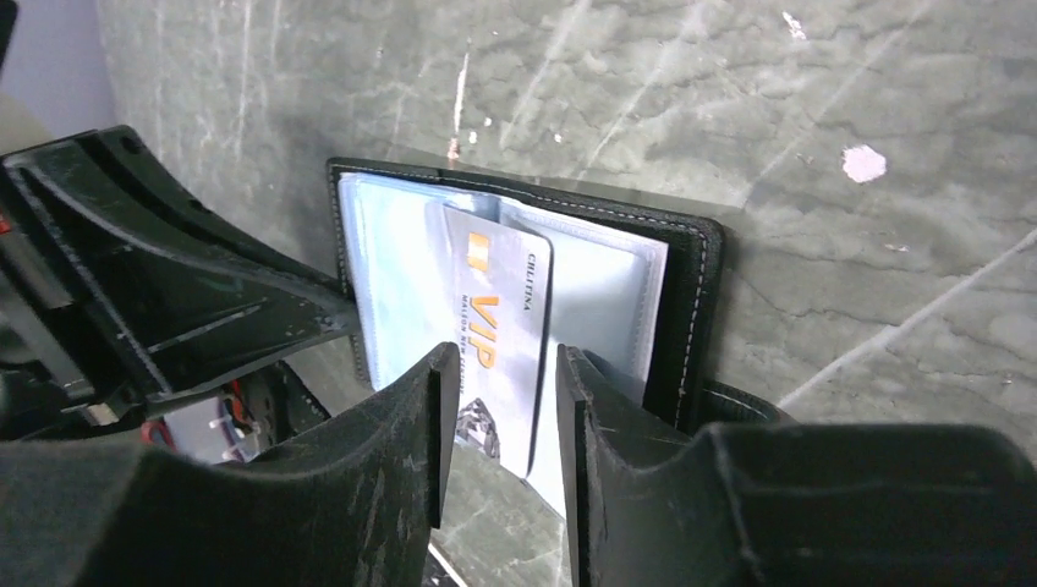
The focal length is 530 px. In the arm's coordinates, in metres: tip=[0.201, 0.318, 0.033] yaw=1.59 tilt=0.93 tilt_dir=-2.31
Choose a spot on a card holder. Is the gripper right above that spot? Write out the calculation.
Card holder: at (689, 400)
Going straight down, the gripper lands at: (542, 343)
Error right in the picture ≈ 0.045 m
Error up in the picture ≈ -0.004 m
Picture right, in the arm's axes = (cos(yaw), sin(yaw)) = (cos(1.59), sin(1.59)) = (-0.019, 1.000)
Picture up, in the arm's axes = (-sin(yaw), cos(yaw)) = (-1.000, -0.019)
Move = error right × picture right + error up × picture up = 0.045 × (-0.019, 1.000) + (-0.004) × (-1.000, -0.019) = (0.003, 0.045) m
Target = tip + move = (0.201, 0.318) + (0.003, 0.045) = (0.204, 0.363) m
Distance to move = √(0.003² + 0.045²) = 0.045 m
Lined up (within 0.02 m)? 0.045 ≥ 0.02, so no
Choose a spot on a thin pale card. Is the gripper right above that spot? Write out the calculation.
Thin pale card: at (501, 256)
Going straight down, the gripper lands at: (542, 343)
Error right in the picture ≈ -0.016 m
Error up in the picture ≈ 0.025 m
Picture right, in the arm's axes = (cos(yaw), sin(yaw)) = (cos(1.59), sin(1.59)) = (-0.019, 1.000)
Picture up, in the arm's axes = (-sin(yaw), cos(yaw)) = (-1.000, -0.019)
Move = error right × picture right + error up × picture up = -0.016 × (-0.019, 1.000) + 0.025 × (-1.000, -0.019) = (-0.025, -0.016) m
Target = tip + move = (0.201, 0.318) + (-0.025, -0.016) = (0.176, 0.302) m
Distance to move = √((-0.025)² + (-0.016)²) = 0.030 m
Lined up (within 0.02 m)? 0.030 ≥ 0.02, so no
